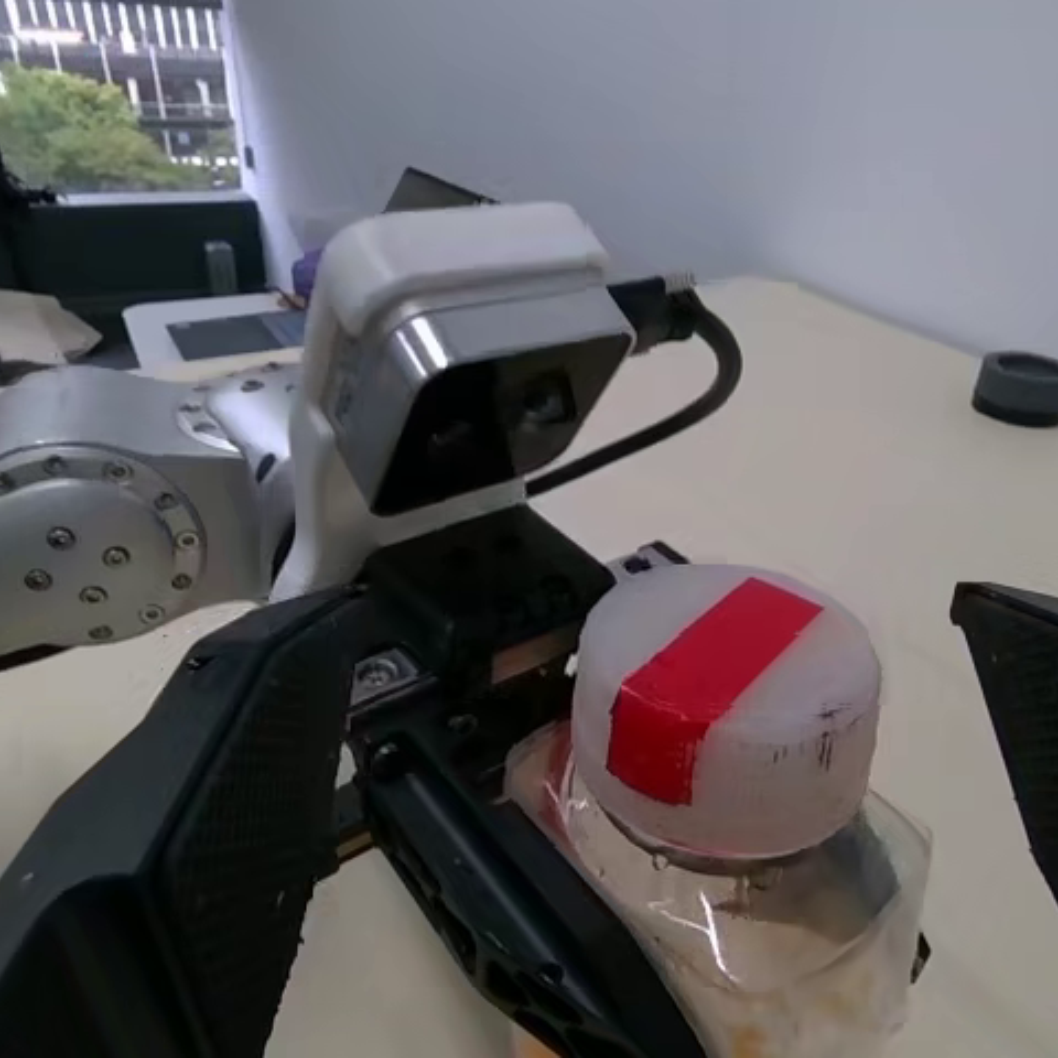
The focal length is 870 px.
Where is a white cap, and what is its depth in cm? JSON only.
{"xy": [726, 706], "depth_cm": 9.7}
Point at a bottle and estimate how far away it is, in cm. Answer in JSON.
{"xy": [702, 787], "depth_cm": 9.9}
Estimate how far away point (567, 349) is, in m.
0.14
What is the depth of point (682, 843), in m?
0.10
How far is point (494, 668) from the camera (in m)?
0.15
